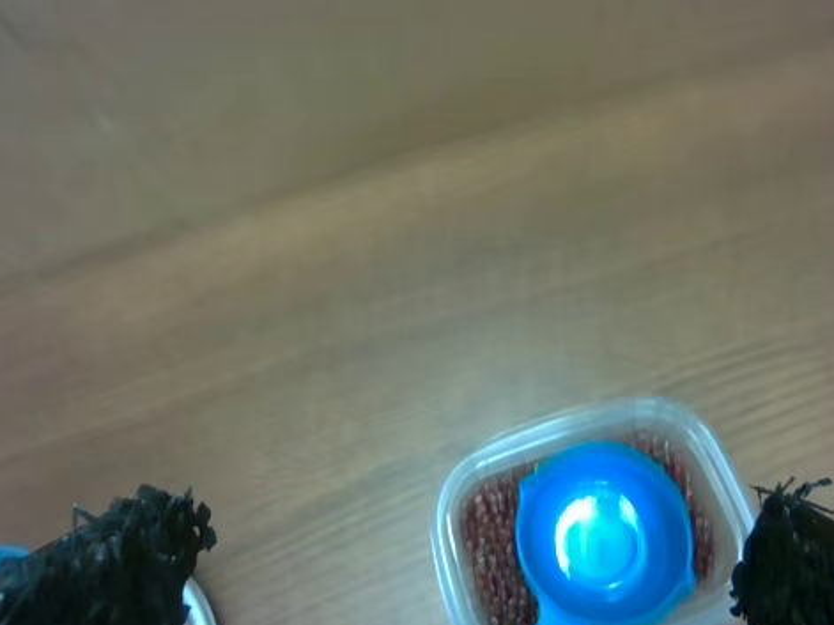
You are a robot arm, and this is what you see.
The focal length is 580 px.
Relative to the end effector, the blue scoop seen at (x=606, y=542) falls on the right.
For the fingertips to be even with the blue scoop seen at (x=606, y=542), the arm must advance 14.9 cm.
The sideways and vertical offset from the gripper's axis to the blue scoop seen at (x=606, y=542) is 6.6 cm right and 15.8 cm down.
